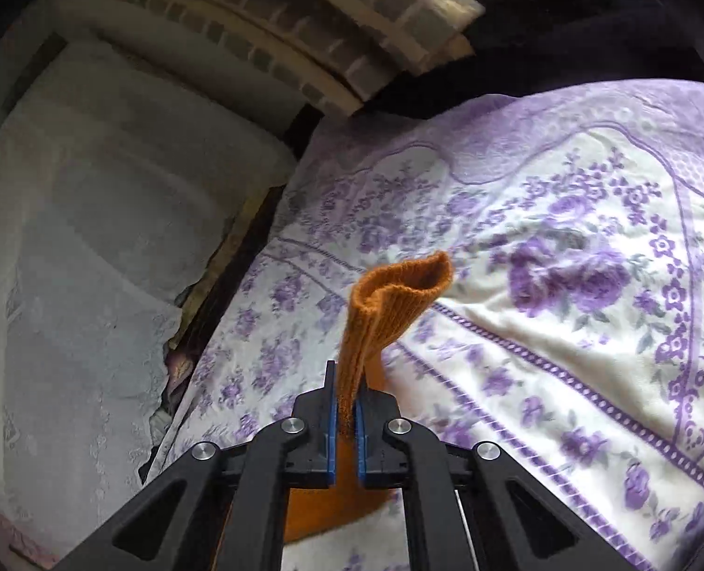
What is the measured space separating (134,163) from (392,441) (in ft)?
2.38

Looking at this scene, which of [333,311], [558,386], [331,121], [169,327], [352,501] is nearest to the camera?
[558,386]

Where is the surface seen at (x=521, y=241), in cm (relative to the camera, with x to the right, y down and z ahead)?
(9.0, -2.4, 13.2)

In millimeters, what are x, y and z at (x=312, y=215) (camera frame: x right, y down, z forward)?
(-51, -90, 361)

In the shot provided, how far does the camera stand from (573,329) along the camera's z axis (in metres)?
0.09

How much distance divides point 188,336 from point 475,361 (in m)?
0.63

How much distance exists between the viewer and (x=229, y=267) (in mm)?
599

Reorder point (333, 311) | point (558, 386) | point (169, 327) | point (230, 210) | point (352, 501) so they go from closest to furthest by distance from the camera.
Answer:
point (558, 386), point (352, 501), point (333, 311), point (169, 327), point (230, 210)

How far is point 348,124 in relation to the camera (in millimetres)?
402

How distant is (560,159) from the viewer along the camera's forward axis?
0.13 m

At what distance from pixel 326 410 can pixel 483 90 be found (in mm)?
334

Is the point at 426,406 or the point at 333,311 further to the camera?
the point at 333,311

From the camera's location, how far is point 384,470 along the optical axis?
2.42 inches

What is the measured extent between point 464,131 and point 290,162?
47.7 cm

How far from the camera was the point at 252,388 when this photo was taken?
0.32m

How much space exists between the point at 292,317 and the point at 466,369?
23.8cm

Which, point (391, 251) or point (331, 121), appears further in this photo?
point (331, 121)

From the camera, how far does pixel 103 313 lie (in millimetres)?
464

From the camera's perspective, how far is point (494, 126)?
0.658 feet

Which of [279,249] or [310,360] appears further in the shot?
[279,249]

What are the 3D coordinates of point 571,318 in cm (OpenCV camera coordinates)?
(9.0, 1.2, 9.2)

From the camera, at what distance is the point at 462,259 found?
16.7 centimetres

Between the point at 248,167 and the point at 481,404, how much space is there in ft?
2.13
